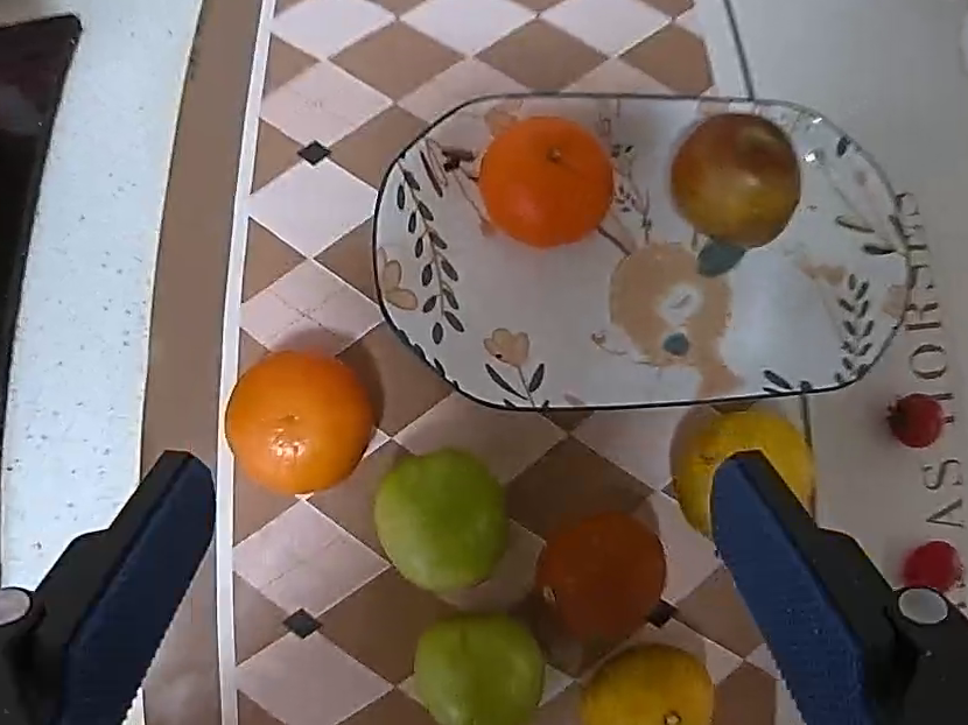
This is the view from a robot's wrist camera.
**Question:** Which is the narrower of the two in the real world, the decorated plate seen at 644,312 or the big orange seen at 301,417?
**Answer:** The big orange

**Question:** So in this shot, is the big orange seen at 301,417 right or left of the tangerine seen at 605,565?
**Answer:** Left

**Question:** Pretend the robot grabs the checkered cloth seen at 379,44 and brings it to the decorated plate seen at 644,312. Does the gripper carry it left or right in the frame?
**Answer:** Right

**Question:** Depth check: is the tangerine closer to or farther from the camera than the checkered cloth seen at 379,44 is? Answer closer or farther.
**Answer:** Closer

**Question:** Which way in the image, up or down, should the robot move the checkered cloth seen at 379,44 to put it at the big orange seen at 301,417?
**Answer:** Down

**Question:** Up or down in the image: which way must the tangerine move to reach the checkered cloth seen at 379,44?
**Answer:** Up

